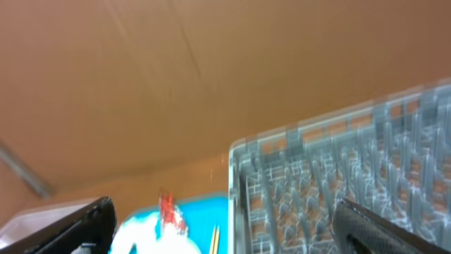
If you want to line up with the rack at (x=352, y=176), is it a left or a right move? right
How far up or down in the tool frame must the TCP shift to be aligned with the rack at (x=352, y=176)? 20.5 centimeters down
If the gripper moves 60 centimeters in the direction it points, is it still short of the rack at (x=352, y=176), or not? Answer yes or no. no
